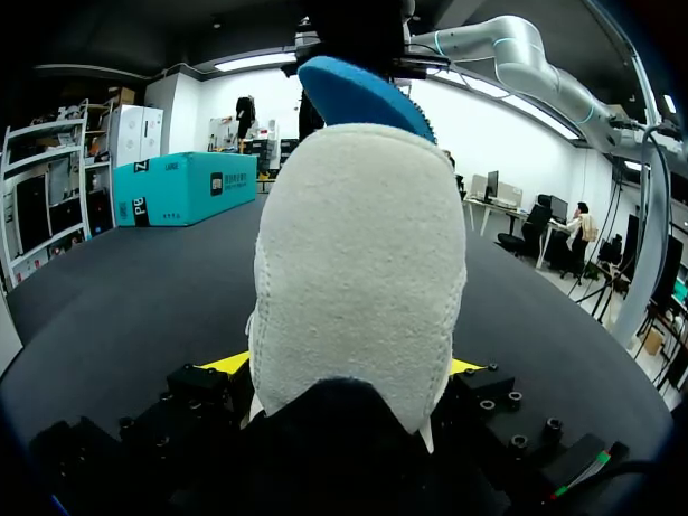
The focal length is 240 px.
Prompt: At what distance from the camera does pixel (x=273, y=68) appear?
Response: 2.5m.

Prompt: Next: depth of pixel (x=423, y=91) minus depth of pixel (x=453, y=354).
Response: 2.4m.

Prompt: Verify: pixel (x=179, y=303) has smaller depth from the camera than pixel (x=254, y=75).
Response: Yep.

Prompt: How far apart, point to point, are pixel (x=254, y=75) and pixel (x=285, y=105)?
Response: 0.8m.

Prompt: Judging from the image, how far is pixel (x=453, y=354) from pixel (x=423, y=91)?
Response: 3.6m.

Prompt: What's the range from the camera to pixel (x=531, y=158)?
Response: 2.8m.

